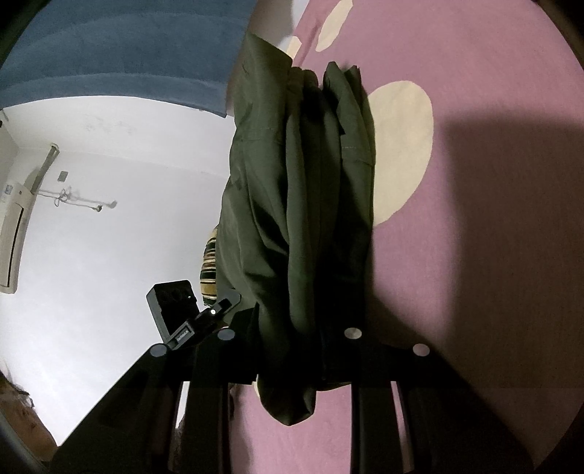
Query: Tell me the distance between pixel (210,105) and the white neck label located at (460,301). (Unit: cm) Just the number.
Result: not in the image
Query: does the camera sit more than 70 cm from the wall located at (108,255)
Result: yes
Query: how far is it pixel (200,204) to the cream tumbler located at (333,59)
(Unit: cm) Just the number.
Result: not in the image
